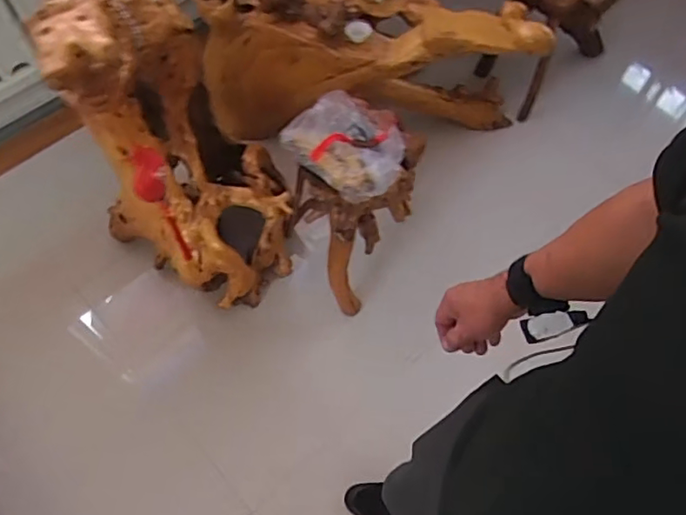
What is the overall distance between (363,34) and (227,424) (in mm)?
1102

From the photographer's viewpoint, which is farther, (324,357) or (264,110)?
(264,110)

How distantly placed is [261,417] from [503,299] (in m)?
0.99

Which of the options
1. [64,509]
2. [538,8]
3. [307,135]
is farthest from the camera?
[538,8]

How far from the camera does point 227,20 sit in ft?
5.26

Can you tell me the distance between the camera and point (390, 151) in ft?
4.57

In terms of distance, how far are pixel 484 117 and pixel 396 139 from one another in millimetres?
747

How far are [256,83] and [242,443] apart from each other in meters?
1.00

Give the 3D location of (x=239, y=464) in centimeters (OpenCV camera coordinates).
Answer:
(-26.3, 52.8, 147.7)

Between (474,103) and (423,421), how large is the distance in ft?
3.48

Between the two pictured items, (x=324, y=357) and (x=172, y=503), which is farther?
(x=324, y=357)

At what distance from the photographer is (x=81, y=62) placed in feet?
2.48

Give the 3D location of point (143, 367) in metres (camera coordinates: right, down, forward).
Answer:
(-0.730, 0.402, 2.119)

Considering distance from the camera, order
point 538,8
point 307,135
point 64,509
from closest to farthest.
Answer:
point 307,135 → point 64,509 → point 538,8

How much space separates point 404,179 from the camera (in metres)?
1.39

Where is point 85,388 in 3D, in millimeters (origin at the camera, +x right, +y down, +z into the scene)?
(-845, 430, 1907)

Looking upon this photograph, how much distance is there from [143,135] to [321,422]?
33.37 inches

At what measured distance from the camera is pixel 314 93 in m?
1.72

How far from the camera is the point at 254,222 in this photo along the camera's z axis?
158.2 centimetres

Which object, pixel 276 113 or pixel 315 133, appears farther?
pixel 276 113

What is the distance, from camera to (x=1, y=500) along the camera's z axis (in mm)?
1387

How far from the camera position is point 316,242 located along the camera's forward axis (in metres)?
2.16

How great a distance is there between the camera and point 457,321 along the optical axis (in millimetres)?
753
